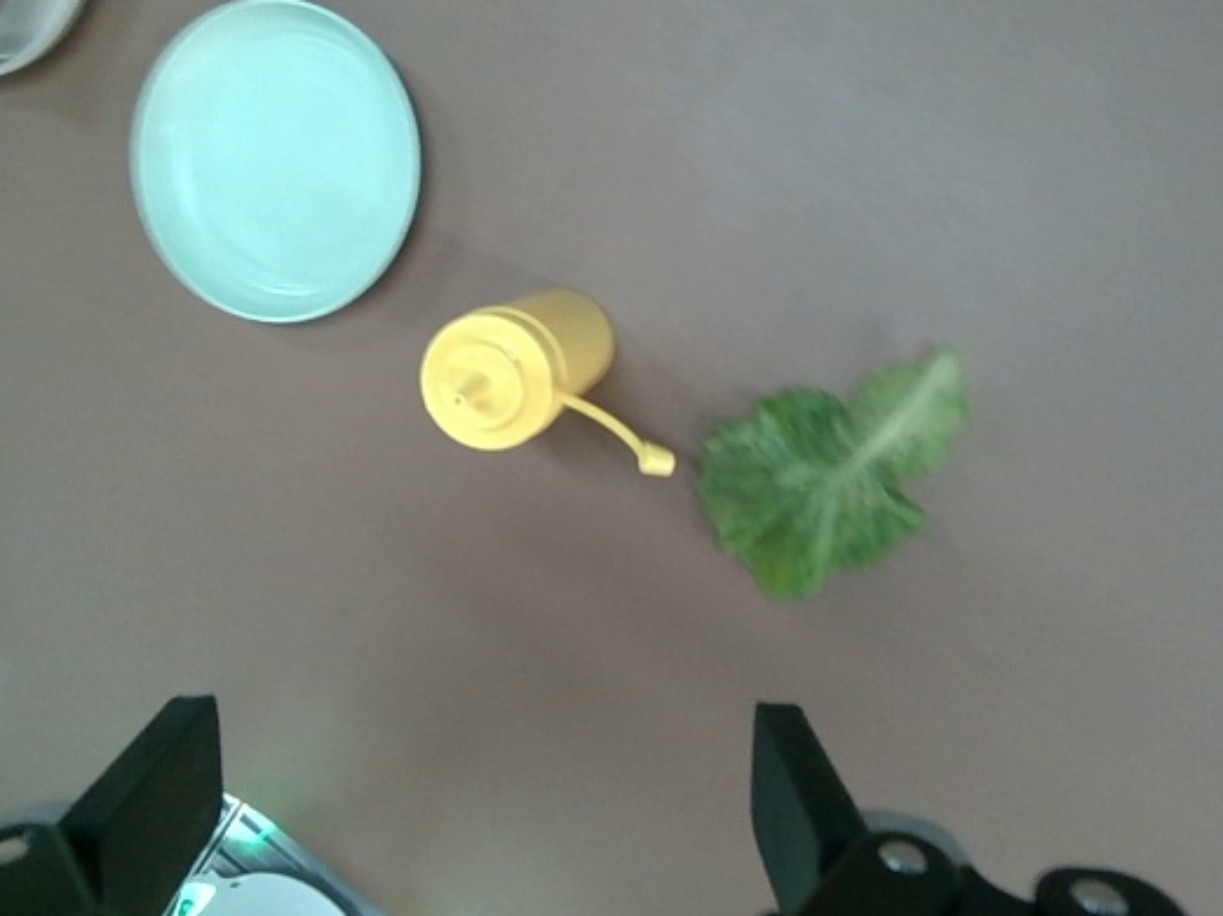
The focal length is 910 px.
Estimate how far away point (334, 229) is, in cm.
58.1
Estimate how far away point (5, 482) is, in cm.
68.9
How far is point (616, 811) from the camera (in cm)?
59.8
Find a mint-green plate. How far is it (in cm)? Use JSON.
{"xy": [275, 130], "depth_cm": 58.3}
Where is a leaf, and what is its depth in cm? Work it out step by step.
Pixel: (801, 496)
Opposite edges: (716, 532), (966, 407)
Span in pixels = sqrt((966 - 716)^2 + (532 - 407)^2) = 280 px
True span: about 15.8 cm
Depth = focal length * true span / span in pixels = 910 * 15.8 / 280 = 51.4 cm
